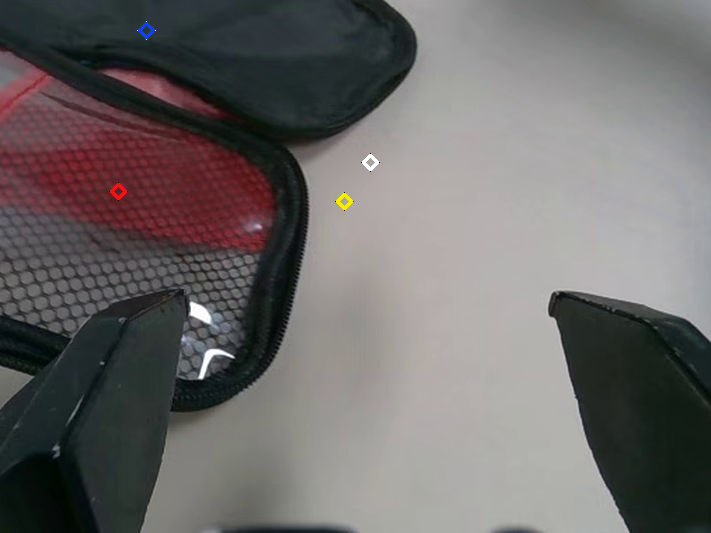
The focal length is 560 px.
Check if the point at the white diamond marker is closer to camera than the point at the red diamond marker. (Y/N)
N
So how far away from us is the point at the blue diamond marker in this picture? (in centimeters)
24.0 cm
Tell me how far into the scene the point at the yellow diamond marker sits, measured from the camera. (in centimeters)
21.7 cm
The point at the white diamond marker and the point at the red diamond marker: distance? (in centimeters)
10.0 cm
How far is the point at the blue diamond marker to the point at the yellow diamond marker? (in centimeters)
12.2 cm
